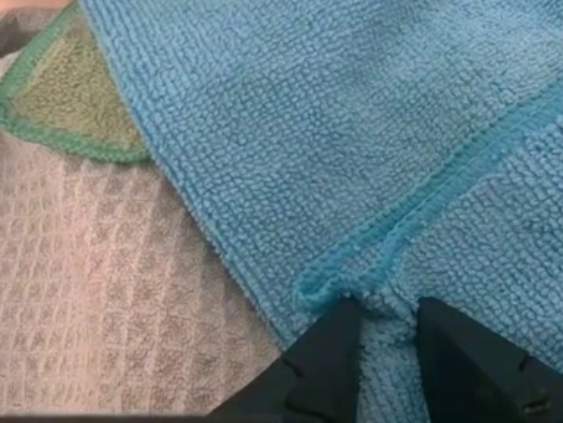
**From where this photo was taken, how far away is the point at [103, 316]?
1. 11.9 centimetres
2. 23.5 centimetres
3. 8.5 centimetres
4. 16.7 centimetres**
1

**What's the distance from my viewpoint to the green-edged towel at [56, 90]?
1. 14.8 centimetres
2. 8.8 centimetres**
1

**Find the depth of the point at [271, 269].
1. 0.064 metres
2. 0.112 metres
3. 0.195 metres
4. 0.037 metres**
2

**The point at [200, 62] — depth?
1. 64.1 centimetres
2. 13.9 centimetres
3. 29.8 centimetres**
2

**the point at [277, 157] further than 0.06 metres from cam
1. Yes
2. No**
1

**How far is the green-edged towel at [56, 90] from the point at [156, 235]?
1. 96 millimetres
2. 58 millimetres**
2

